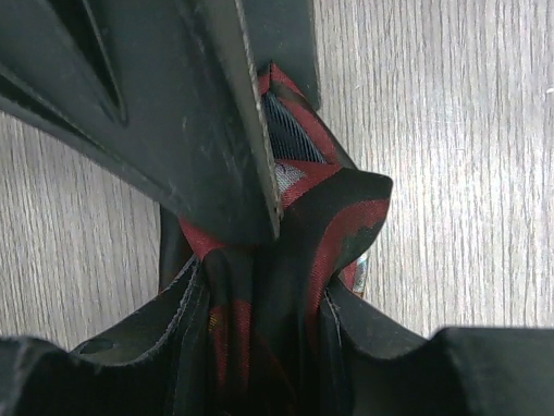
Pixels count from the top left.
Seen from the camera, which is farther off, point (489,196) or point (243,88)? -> Point (489,196)
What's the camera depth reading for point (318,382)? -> 108 millimeters
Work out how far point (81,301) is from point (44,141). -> 68 millimeters
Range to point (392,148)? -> 157 millimeters
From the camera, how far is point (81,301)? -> 177 millimeters
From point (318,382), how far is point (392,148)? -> 88 millimeters
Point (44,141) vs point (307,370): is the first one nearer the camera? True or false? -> False
